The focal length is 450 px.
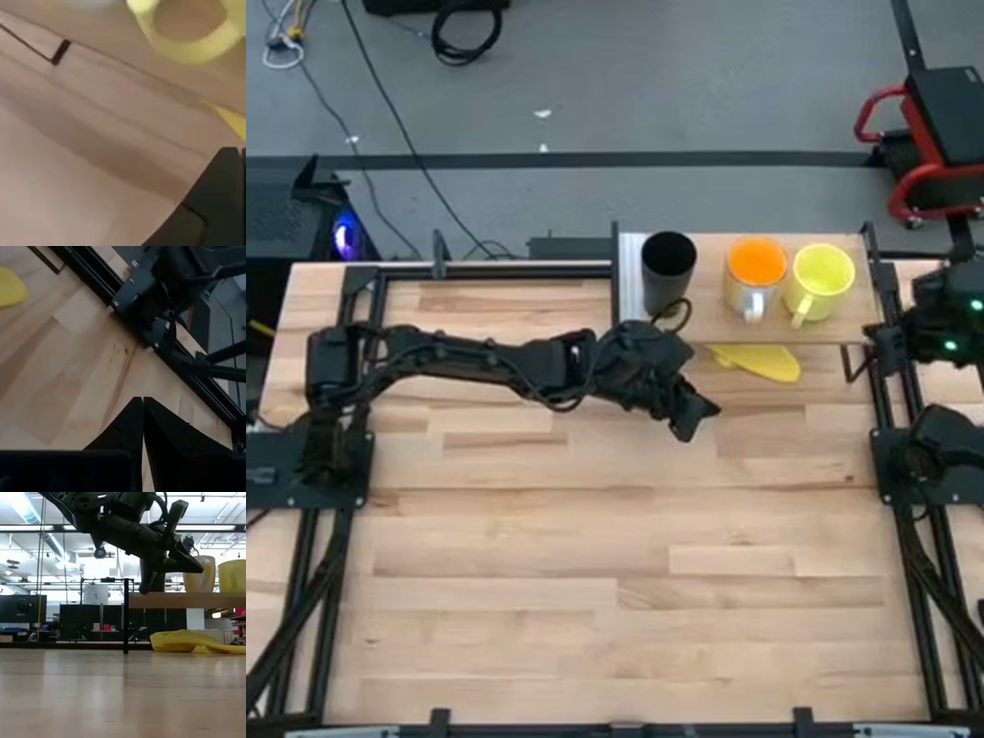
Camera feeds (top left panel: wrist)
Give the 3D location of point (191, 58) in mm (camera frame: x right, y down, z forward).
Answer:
(31, -29, 201)

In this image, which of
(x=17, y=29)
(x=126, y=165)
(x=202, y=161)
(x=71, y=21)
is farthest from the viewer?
(x=17, y=29)

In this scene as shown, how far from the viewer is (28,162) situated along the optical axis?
47.9cm

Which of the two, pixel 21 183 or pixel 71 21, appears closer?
pixel 71 21

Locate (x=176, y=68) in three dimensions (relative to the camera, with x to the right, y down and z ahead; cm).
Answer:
(3.0, -3.0, 24.7)

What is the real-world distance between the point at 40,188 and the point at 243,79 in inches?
11.30

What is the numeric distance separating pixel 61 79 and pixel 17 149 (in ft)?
0.28

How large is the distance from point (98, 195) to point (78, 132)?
71 millimetres

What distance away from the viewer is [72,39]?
296 mm

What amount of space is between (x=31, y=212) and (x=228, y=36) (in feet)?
1.03

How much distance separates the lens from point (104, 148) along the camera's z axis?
0.44 metres

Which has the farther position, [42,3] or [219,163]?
[42,3]

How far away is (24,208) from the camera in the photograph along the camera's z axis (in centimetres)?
46.2

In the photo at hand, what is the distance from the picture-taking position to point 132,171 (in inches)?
16.30

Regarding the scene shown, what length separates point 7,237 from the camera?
1.509 feet

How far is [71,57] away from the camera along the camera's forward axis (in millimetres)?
501

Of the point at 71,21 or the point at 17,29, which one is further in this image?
the point at 17,29

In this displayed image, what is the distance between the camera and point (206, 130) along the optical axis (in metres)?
0.39

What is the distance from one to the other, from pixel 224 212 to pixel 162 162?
1.090ft

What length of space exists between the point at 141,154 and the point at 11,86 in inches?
7.63

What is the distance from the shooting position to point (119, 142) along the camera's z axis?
1.418ft

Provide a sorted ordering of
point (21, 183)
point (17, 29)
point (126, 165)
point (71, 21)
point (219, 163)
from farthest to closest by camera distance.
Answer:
point (17, 29) → point (21, 183) → point (126, 165) → point (71, 21) → point (219, 163)

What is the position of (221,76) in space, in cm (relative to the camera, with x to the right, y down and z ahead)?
(5.2, -2.4, 23.1)
